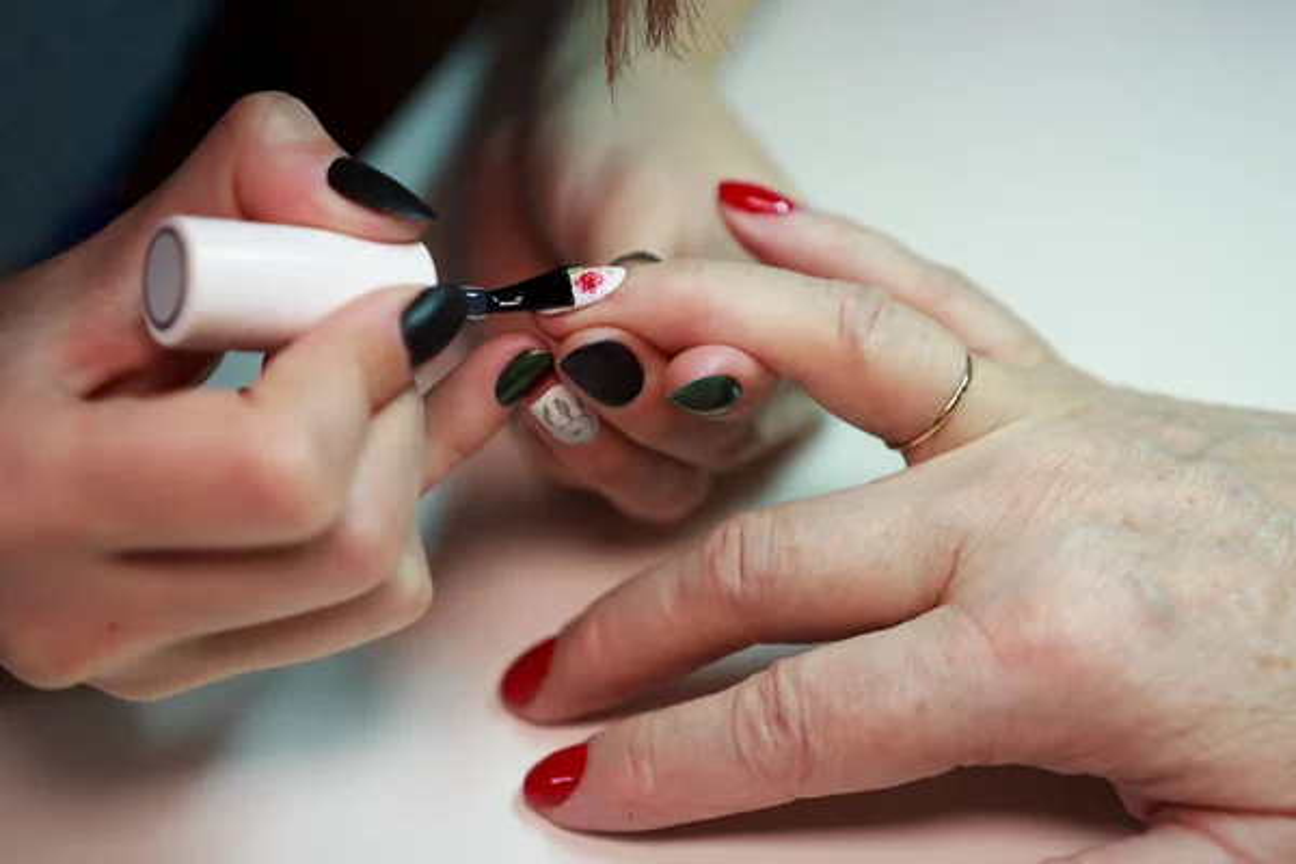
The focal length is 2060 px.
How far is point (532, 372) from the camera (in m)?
0.336
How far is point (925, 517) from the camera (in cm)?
32.8
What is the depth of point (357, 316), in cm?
28.3
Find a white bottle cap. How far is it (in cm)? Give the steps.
Pixel: (262, 279)
Edges: (145, 292), (433, 264)
Apparent span = √((433 - 145)² + (292 - 264)²) = 289 px
Real span ≈ 3.9 cm
Depth = focal length × real span / apparent span = 2060 × 3.9 / 289 = 27.8 cm
